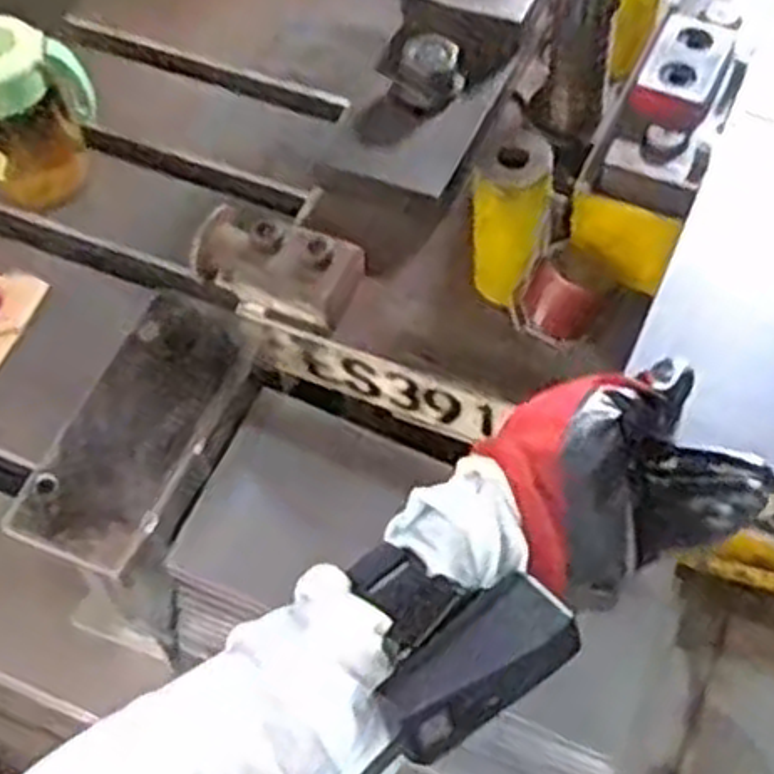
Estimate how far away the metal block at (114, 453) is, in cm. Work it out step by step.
Opposite edges: (222, 310), (64, 560)
Real size ≈ 15.9 cm
Size in the image = √((222 - 64)² + (560 - 310)²) = 296 px
Focal length ≈ 1130 px
Distance from the camera = focal length × real size / size in the image = 1130 × 15.9 / 296 = 60.7 cm
